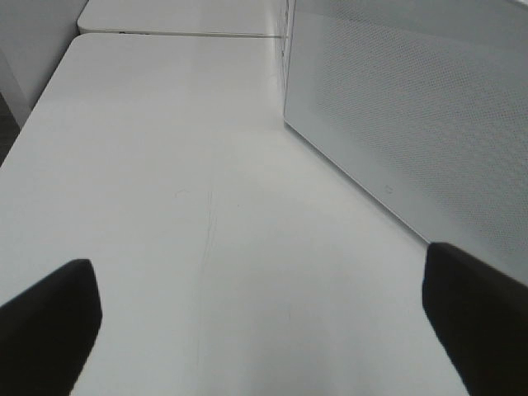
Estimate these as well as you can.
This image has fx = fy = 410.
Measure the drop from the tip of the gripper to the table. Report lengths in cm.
24.6

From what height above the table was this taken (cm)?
35.7

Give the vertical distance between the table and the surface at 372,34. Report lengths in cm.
17.7

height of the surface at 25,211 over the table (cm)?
0.0

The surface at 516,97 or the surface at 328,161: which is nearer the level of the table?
surface at 328,161

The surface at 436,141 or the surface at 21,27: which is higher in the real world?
surface at 436,141

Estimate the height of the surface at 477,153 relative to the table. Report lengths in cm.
13.2

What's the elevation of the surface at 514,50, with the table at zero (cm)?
21.7

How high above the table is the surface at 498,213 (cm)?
9.4

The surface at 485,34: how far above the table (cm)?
21.8

